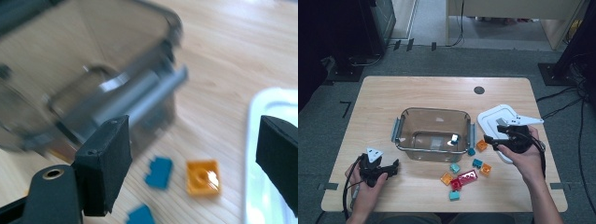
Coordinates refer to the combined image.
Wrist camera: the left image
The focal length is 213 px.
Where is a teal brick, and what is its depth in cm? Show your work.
Position in the image: (159, 171)
Opposite edges: (154, 187), (162, 157)
Size in the image = √((162 − 154)² + (187 − 157)²) = 31 px
True size ≈ 3.2 cm
Distance = focal length × true size ÷ size in the image = 213 × 3.2 ÷ 31 = 22.0 cm
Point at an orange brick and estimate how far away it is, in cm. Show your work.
Position in the image: (204, 177)
Opposite edges: (203, 160), (203, 196)
Size in the image = 196 − 160 = 36 px
True size ≈ 3.4 cm
Distance = focal length × true size ÷ size in the image = 213 × 3.4 ÷ 36 = 20.1 cm
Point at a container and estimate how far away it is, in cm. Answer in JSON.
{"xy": [68, 73], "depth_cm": 35.6}
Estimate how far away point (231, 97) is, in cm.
28.1
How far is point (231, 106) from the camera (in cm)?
27.3
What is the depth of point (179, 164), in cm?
23.9
